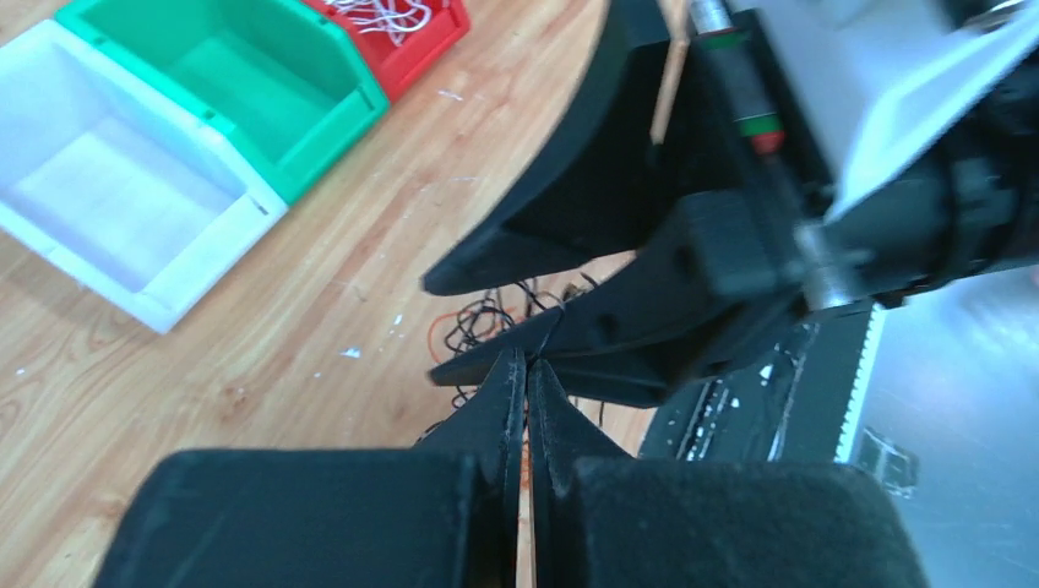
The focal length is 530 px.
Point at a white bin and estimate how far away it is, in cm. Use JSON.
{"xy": [139, 202], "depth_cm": 39.2}
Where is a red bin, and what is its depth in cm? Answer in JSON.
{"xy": [398, 64], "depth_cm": 43.3}
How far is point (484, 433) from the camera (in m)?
0.09
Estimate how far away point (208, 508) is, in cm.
3.2
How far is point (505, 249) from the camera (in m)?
0.17
